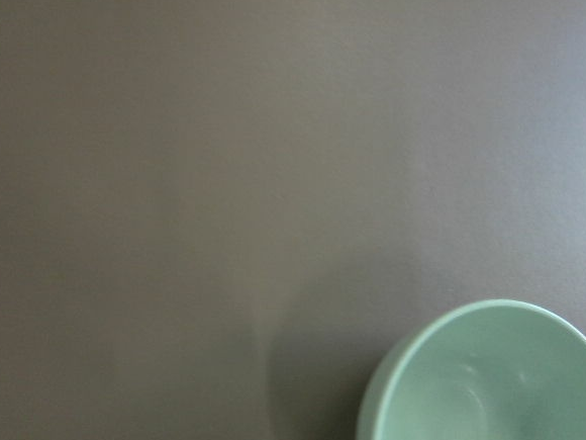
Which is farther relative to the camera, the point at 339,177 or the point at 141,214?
the point at 339,177

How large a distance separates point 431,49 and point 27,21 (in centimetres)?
20.5

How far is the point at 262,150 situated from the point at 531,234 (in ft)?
0.514

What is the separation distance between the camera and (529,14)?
288 mm

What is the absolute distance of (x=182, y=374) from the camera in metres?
0.206

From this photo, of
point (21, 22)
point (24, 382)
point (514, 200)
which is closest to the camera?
point (24, 382)

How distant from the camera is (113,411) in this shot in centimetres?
19.7

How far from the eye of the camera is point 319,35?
0.247 meters

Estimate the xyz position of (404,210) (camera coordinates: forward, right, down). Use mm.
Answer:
(243, 58, -5)

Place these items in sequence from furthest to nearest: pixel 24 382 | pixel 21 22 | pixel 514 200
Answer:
pixel 514 200 → pixel 21 22 → pixel 24 382

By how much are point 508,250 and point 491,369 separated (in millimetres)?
66

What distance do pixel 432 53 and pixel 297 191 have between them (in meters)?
0.116

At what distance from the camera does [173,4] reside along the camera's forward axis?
0.758 ft

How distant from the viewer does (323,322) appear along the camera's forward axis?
226mm

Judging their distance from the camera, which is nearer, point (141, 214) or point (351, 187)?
point (141, 214)

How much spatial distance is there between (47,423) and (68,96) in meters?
0.140

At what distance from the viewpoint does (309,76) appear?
24.2 cm

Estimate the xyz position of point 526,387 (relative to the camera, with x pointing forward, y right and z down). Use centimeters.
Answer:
(22.5, 11.2, 8.1)

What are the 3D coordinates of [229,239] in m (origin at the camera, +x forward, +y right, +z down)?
(0.218, -0.029, 0.009)

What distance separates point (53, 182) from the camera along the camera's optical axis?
7.94 inches

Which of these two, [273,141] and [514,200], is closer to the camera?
[273,141]

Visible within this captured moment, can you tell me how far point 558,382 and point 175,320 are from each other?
0.180 m

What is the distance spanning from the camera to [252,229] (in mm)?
222
